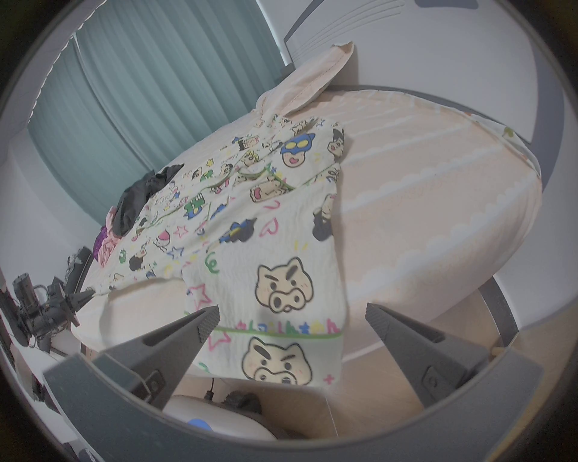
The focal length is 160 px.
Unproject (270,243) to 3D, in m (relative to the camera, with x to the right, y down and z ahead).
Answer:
(-0.016, 0.011, 0.139)

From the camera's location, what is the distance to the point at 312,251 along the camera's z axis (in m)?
0.125

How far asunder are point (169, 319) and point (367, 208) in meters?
0.245

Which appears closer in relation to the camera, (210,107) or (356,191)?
(356,191)

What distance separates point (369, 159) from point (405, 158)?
4.9 cm

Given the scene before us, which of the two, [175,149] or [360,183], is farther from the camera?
[175,149]

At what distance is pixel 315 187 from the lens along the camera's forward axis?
161 millimetres

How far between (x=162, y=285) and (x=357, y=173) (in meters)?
0.290

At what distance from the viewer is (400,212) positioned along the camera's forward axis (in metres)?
0.124

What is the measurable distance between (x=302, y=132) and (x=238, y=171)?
160mm

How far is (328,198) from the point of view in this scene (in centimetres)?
14.7

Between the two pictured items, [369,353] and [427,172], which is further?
[427,172]

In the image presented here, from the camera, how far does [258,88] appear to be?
115.7cm

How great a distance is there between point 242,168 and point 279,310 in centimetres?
23.7

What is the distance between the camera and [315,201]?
15.0 centimetres

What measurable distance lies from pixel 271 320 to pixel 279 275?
3.6cm

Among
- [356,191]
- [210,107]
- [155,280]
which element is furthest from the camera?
[210,107]

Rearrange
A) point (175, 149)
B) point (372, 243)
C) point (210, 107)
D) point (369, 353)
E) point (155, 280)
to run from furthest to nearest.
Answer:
point (175, 149) > point (210, 107) > point (155, 280) > point (372, 243) > point (369, 353)

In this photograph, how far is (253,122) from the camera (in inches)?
23.26

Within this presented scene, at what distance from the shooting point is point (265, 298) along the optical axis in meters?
0.118

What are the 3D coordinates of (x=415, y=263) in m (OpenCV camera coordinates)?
(0.095, 0.024, 0.096)

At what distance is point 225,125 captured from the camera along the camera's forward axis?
1.024m

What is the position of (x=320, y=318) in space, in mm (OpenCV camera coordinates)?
(22, 61, 99)
